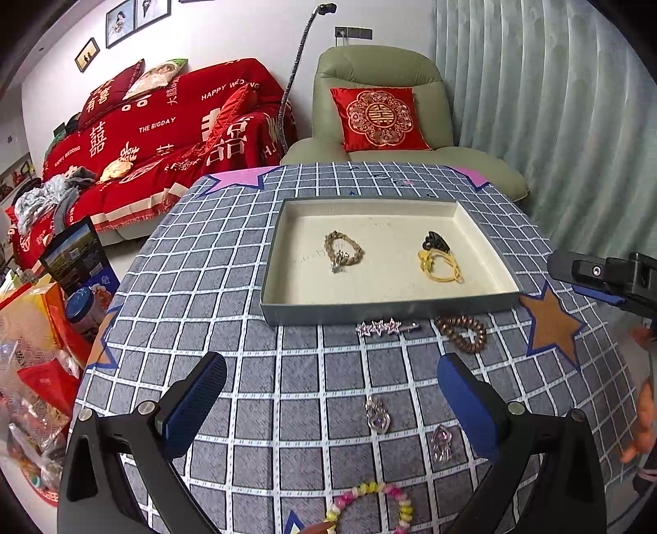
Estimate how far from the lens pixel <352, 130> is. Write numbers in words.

Ninety-nine centimetres.

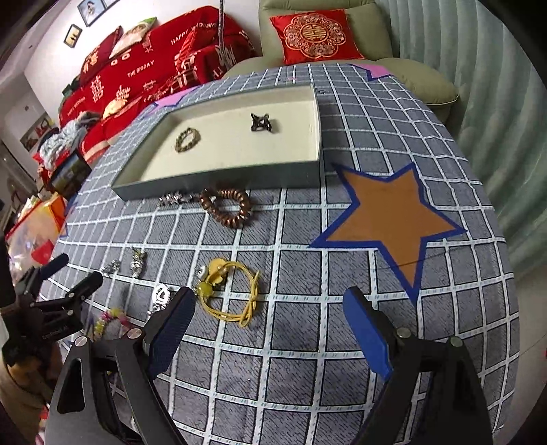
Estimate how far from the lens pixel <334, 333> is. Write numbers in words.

Fourteen centimetres.

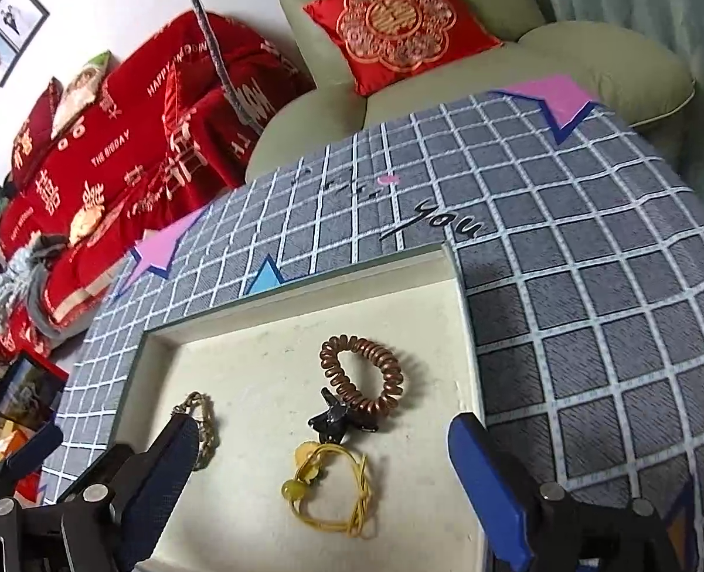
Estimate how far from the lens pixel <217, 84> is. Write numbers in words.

One hundred one centimetres.

